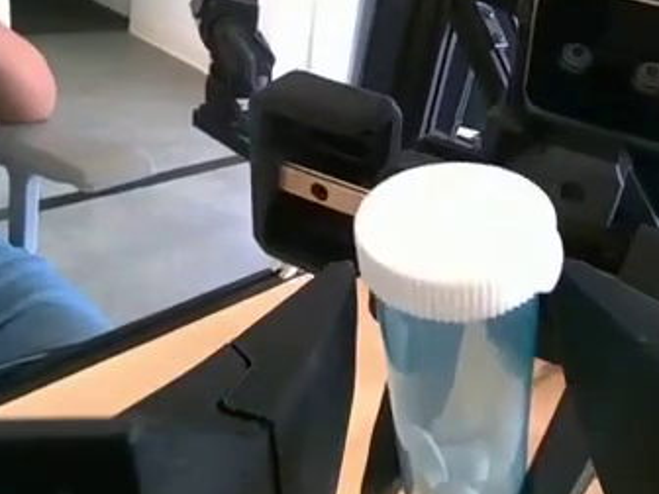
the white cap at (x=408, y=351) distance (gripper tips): 1.9 cm
